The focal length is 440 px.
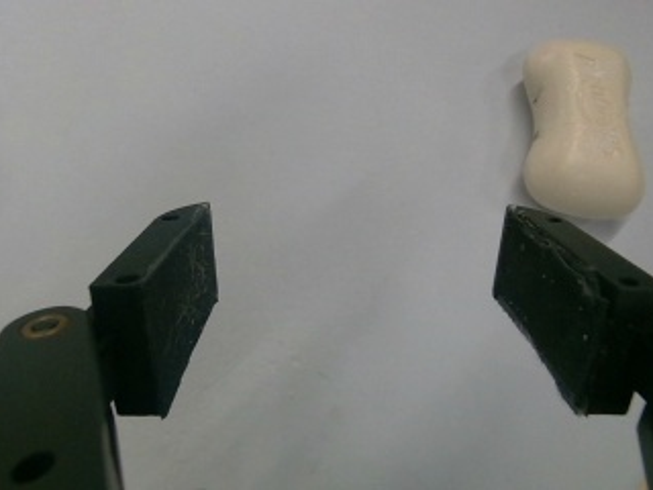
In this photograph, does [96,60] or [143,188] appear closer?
[143,188]

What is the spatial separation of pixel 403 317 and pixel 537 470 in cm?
7.7

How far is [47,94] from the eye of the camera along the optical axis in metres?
0.222

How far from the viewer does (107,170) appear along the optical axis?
20.8 cm

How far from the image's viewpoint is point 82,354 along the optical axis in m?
0.066

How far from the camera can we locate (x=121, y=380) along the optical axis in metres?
0.077

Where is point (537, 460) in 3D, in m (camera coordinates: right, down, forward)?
(0.082, 0.084, 0.170)

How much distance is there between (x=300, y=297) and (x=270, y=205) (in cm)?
4.6

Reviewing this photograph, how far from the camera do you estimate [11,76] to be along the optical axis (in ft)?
0.739

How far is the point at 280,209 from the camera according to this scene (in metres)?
0.205

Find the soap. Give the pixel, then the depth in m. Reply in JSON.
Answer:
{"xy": [582, 127], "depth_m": 0.195}

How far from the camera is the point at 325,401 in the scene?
175 millimetres

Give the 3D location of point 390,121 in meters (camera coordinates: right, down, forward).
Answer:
(0.033, -0.063, 0.226)

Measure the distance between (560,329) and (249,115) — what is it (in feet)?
0.595

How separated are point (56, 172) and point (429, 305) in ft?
0.597

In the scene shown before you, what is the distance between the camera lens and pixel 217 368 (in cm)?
17.7

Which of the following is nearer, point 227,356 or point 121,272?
point 121,272

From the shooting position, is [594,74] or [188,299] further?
[594,74]
